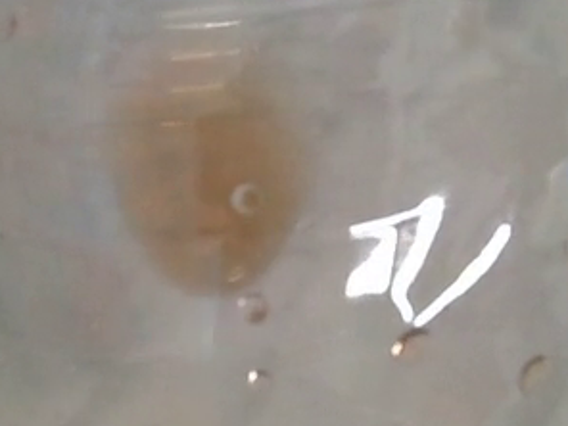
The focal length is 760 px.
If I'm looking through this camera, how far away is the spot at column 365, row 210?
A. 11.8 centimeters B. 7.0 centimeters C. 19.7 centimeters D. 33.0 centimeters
C
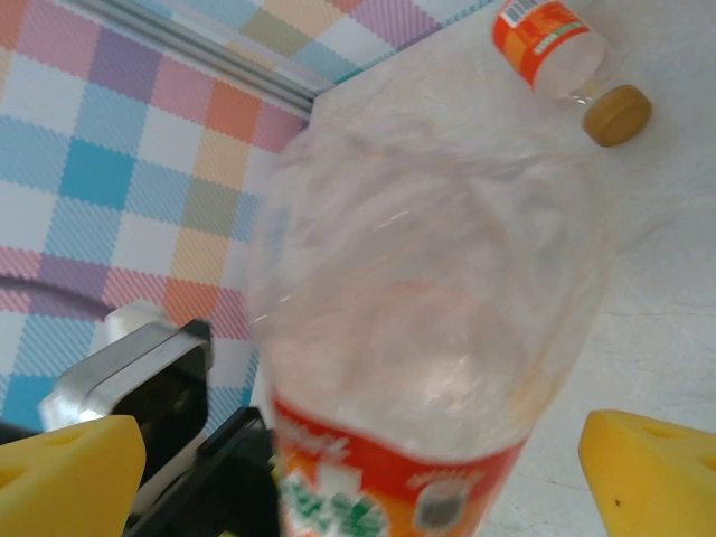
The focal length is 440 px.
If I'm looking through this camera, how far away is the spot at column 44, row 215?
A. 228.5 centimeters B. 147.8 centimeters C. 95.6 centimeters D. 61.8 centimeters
D
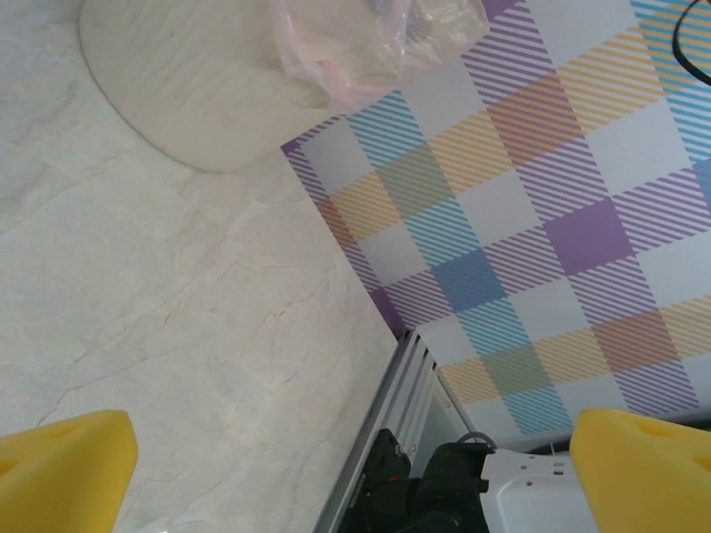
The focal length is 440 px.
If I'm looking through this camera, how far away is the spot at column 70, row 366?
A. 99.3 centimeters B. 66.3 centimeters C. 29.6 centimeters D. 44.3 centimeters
C
